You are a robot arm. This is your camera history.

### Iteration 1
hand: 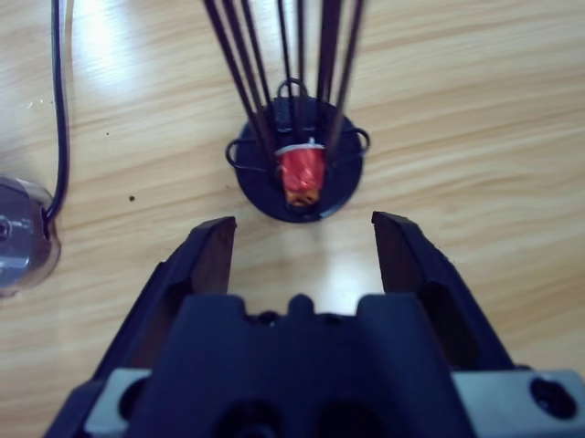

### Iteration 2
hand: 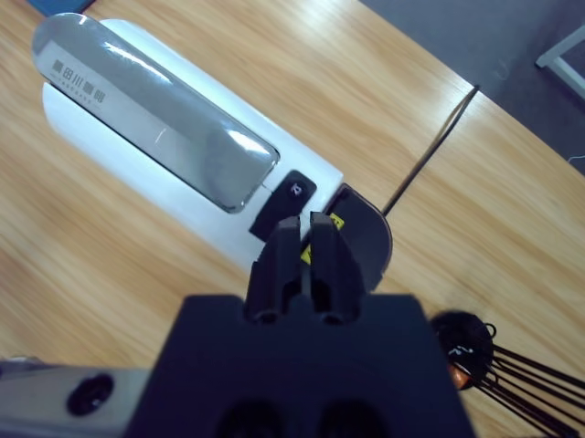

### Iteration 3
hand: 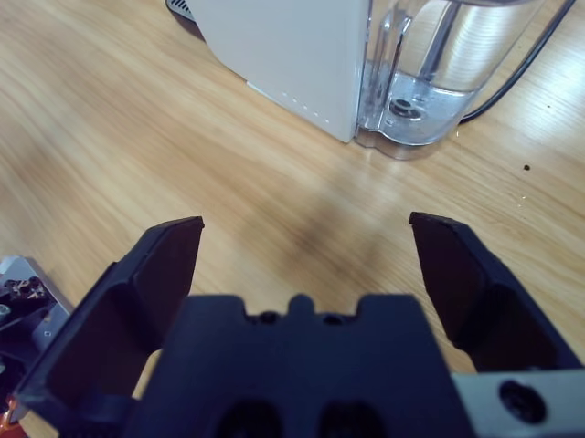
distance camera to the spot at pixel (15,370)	21.2 cm
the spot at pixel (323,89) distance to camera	19.8 cm
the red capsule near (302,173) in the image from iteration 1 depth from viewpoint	18.1 cm
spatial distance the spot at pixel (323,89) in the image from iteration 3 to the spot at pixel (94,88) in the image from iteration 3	27.5 cm
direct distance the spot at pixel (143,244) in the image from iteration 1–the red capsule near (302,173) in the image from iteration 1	15.0 cm
